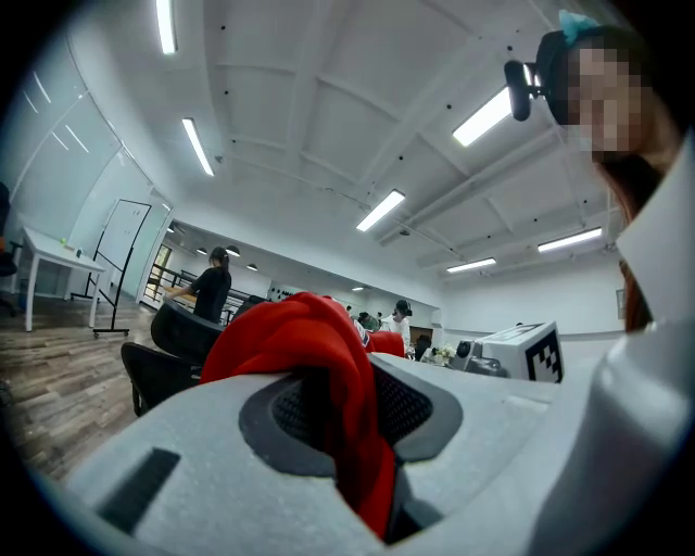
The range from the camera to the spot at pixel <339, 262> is 4.31 meters.
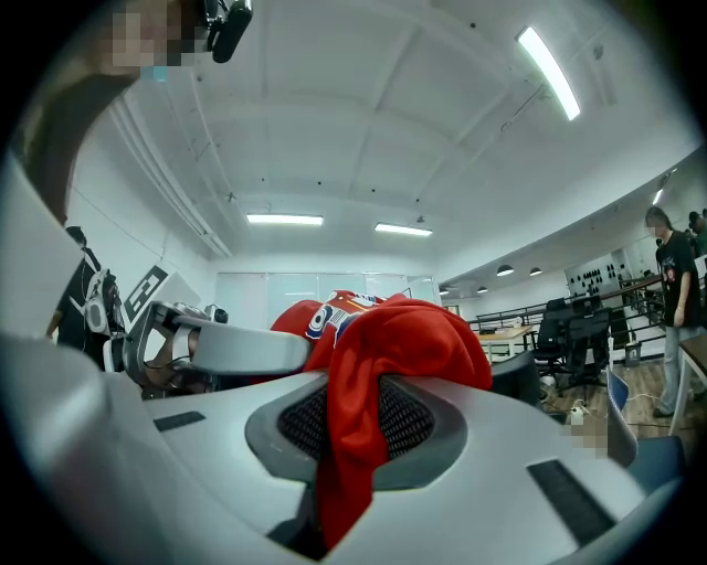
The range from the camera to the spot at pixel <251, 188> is 2.77 meters.
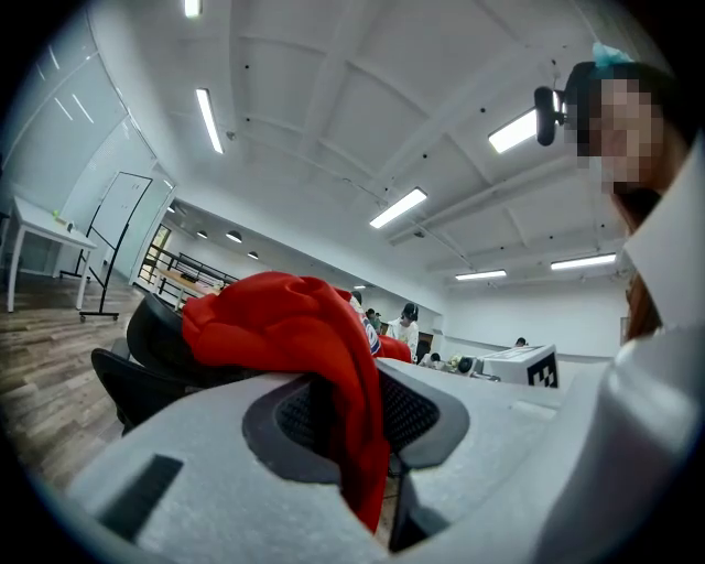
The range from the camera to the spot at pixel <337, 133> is 2.33 meters.
